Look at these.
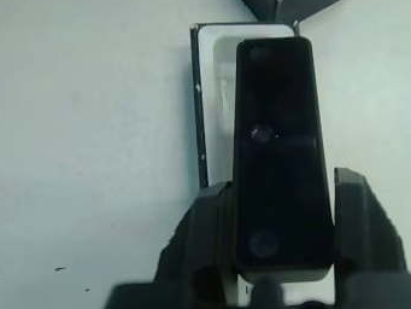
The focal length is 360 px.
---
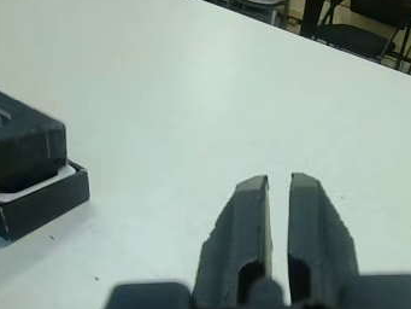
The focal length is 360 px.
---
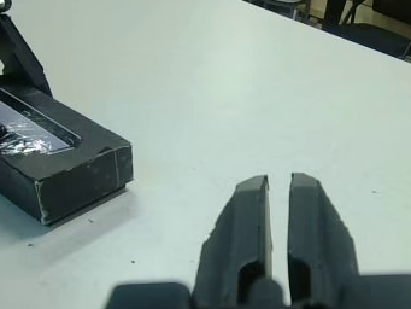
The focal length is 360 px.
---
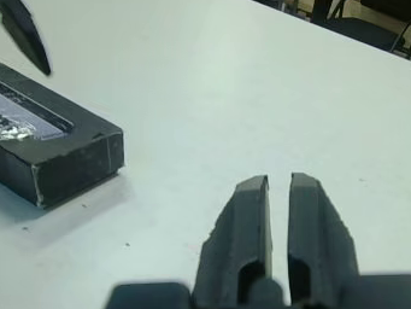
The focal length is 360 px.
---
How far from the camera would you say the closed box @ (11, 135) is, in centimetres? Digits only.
20
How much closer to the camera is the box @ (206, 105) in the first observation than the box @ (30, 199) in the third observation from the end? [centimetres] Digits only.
4
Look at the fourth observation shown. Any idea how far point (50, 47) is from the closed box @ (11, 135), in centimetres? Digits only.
20
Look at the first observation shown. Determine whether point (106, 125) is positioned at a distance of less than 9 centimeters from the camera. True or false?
false
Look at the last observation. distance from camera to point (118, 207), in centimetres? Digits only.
20
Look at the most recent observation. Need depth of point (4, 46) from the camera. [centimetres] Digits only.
36
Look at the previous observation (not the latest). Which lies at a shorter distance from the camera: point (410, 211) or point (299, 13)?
point (410, 211)
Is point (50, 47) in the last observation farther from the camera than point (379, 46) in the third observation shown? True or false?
false
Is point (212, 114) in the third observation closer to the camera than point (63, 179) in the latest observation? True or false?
false
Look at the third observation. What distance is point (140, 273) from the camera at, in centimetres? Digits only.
17
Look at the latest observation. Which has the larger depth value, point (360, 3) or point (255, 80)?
point (360, 3)
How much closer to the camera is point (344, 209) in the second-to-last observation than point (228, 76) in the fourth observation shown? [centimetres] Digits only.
15
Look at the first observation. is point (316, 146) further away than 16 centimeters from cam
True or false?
false
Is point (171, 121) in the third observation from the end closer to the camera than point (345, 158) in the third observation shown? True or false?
false
